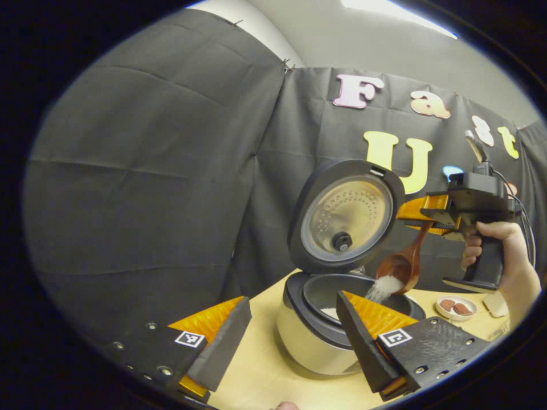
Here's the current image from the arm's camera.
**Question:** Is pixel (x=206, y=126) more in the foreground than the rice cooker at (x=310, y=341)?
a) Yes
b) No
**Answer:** b

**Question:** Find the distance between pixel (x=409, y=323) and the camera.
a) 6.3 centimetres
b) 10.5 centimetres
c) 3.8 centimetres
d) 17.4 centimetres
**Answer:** a

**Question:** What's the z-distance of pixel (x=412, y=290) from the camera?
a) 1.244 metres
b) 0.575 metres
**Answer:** b

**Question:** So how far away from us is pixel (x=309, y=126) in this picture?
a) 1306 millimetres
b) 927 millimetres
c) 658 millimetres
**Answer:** b

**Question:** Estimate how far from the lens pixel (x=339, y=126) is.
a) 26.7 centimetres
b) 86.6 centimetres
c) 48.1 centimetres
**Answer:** b

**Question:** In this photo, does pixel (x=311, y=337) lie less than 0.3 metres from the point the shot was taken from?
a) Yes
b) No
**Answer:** a

